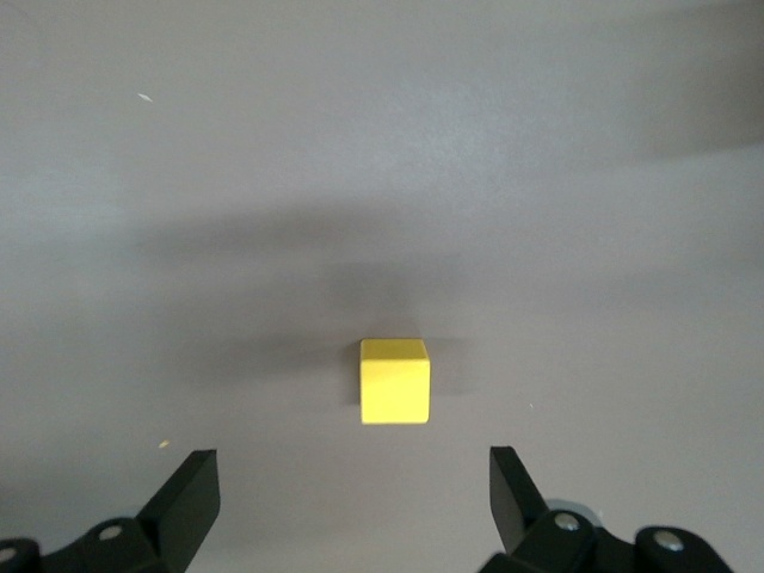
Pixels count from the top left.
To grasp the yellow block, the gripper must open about 4.8 cm.
